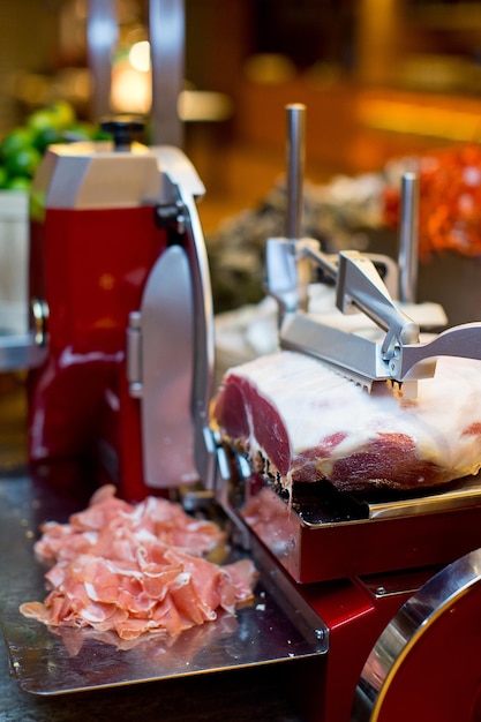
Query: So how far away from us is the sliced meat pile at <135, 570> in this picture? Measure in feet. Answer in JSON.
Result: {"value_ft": 5.0}
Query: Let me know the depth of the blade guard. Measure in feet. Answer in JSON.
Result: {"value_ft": 5.6}
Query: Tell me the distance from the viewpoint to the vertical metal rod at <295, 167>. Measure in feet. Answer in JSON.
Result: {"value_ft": 5.5}
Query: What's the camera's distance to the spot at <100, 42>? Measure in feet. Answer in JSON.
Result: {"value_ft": 7.4}
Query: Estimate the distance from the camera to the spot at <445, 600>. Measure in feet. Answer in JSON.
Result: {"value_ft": 4.3}
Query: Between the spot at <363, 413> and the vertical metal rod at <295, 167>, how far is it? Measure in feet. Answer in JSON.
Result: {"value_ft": 1.2}
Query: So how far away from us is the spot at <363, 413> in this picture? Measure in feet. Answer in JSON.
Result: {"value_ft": 4.6}
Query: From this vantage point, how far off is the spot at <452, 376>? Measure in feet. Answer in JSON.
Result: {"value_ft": 4.8}
